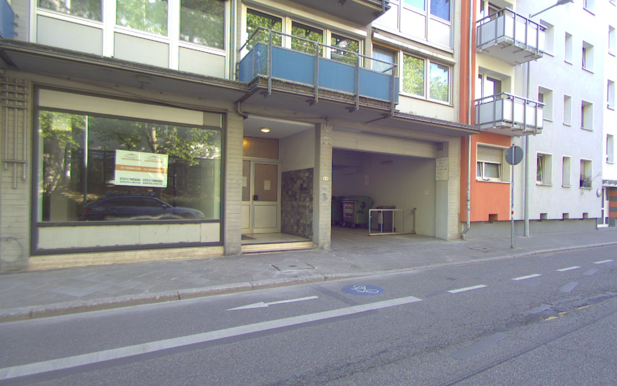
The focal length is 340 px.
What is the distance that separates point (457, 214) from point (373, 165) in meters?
4.68

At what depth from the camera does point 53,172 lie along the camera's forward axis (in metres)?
10.9

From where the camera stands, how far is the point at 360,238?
11046 mm

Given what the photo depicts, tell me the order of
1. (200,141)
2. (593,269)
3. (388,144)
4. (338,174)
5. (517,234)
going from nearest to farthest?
(593,269) → (200,141) → (388,144) → (517,234) → (338,174)

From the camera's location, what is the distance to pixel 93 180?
62.0 feet

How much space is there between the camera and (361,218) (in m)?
15.4

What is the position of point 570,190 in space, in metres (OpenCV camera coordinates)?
(12.40, -0.13, 15.88)

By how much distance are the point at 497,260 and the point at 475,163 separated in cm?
556

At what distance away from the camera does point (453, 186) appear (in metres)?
12.2

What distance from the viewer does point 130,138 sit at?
41.5 ft

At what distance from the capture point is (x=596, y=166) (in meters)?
17.2

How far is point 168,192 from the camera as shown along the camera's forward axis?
1754cm

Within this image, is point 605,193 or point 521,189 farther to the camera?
point 605,193

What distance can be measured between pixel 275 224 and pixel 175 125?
4.78 meters

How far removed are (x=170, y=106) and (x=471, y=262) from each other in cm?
787

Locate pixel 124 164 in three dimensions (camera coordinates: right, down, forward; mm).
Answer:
(-3865, -562, 7306)

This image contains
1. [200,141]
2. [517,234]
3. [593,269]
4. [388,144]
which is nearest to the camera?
[593,269]

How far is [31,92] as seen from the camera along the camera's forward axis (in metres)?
6.53

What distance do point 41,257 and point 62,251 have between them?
12.9 inches

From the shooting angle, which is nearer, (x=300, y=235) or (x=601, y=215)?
(x=300, y=235)

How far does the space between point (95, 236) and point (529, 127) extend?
545 inches

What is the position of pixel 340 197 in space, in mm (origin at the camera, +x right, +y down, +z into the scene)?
(1543, 213, 16339)

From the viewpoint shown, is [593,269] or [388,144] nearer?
[593,269]
